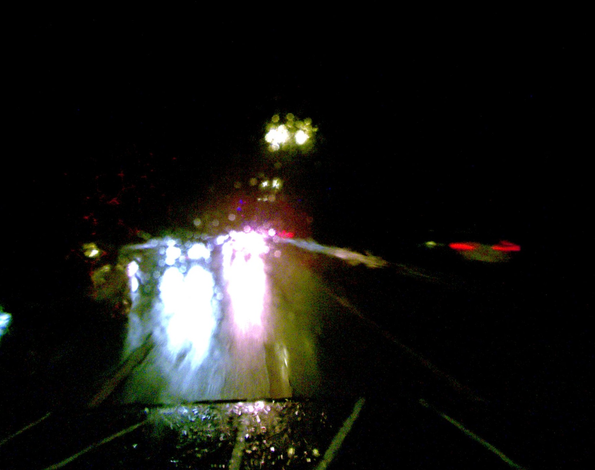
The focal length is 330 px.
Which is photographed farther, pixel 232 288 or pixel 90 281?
pixel 232 288

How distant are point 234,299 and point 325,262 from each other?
7.49 meters

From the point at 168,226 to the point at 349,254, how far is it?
1755 inches

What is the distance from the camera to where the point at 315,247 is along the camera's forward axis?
20.3 meters

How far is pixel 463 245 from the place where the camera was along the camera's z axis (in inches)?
444

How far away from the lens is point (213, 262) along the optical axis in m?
17.8

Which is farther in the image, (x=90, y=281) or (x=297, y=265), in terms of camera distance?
(x=297, y=265)

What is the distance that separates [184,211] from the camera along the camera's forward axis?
1901 inches

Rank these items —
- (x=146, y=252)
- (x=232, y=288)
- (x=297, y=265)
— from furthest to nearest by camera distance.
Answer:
(x=146, y=252) > (x=297, y=265) > (x=232, y=288)

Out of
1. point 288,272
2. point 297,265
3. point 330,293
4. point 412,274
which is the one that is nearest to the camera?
point 412,274

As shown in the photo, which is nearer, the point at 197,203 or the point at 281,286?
the point at 281,286

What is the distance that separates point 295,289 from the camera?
9601mm

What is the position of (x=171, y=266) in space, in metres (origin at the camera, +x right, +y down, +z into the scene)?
(-6.05, 1.52, 15.41)

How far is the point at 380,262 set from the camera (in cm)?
955

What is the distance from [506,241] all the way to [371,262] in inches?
144

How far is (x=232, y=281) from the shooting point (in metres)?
11.2

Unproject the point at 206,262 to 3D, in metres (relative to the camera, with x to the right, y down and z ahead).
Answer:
(-4.73, 1.44, 16.86)

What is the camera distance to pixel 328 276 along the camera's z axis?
11737 millimetres

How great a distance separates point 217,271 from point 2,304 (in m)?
10.7

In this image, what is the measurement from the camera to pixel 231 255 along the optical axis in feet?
72.7

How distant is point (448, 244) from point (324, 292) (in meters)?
5.19

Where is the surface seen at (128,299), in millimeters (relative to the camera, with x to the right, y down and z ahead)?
(-3286, 1271, 6142)

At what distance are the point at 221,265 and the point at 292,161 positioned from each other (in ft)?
55.7
